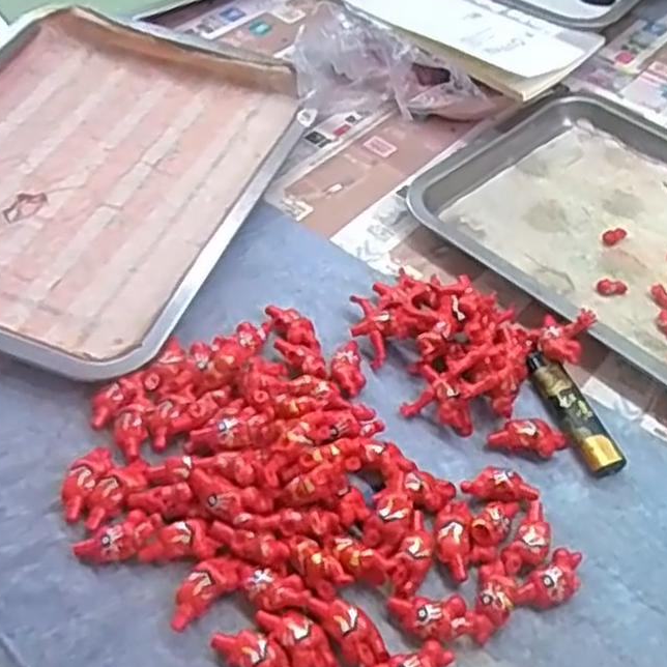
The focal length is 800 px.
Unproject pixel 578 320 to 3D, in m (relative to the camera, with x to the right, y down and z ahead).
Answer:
(0.142, -0.008, 0.456)

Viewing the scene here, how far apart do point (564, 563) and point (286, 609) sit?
0.436 ft

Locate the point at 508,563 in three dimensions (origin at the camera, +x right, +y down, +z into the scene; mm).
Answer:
(83, 109, 384)

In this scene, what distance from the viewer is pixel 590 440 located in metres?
0.419

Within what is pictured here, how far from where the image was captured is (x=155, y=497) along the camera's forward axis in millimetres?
402

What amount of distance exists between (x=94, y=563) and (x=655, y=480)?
0.286 m

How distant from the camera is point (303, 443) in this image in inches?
16.06

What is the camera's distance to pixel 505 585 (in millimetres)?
375

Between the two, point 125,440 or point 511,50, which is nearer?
point 125,440

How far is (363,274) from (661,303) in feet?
0.623

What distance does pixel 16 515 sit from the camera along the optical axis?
411 mm

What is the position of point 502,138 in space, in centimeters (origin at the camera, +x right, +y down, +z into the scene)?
(12.7, -14.6, 58.2)

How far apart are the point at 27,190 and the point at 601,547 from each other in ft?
1.418

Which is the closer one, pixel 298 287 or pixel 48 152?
pixel 298 287

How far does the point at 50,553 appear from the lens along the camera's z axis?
398 mm

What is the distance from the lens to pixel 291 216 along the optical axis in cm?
55.2

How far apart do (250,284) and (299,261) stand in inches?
1.45

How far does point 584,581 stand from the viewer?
385 mm

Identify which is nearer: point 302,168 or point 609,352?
point 609,352

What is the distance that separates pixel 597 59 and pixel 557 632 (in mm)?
488

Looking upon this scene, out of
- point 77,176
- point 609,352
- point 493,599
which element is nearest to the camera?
point 493,599

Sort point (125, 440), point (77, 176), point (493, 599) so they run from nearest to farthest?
point (493, 599)
point (125, 440)
point (77, 176)

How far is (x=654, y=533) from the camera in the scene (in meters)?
0.400
